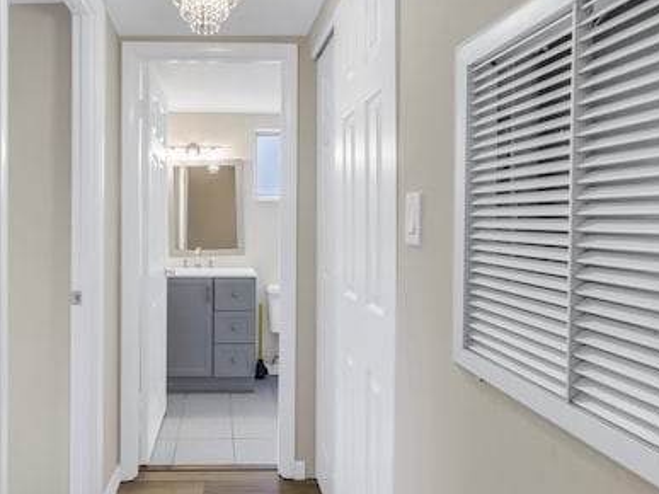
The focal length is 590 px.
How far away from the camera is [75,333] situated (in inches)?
86.6

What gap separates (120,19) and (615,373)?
2458 millimetres

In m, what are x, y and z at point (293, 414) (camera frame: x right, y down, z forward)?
(-0.18, 0.81, 2.80)

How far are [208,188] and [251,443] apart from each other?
229cm

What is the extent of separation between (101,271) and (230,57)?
1200 millimetres

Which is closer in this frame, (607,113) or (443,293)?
(607,113)

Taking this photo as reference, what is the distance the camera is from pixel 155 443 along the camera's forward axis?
3.15 meters

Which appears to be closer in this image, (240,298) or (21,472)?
(21,472)

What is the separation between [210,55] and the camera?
2764 mm

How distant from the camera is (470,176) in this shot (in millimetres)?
1083

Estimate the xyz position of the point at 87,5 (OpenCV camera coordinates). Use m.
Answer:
(-0.89, -0.89, 2.09)

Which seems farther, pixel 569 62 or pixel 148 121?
pixel 148 121

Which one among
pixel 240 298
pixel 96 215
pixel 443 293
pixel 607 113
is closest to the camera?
pixel 607 113

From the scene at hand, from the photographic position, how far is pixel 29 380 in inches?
87.9

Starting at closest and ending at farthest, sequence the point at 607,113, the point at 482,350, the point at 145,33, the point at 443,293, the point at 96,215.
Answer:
the point at 607,113 < the point at 482,350 < the point at 443,293 < the point at 96,215 < the point at 145,33

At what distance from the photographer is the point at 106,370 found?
2.42m

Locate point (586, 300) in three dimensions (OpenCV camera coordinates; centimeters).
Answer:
(30, 6, 73)

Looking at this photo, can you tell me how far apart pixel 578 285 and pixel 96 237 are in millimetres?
1926

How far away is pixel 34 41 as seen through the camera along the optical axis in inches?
88.1

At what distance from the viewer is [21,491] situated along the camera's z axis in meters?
2.24

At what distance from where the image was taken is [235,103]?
445 cm

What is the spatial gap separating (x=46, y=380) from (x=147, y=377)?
722mm

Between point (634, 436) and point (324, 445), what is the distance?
7.02 feet
